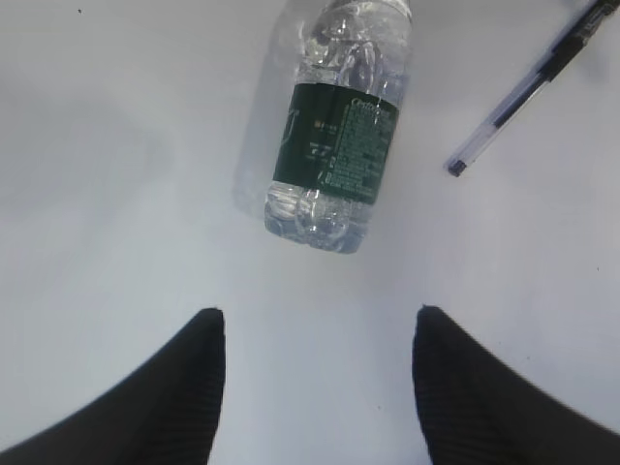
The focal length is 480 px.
Q1. Which way, and how far, should the hand shift sideways to be centered on the pen at <528, 91>, in centimetres? Use signs: + is right.
A1. 13.3

Q2. Would the hand remain short of the pen at <528, 91> following a 40 cm forward move along its axis? Return a boolean.
A2. False

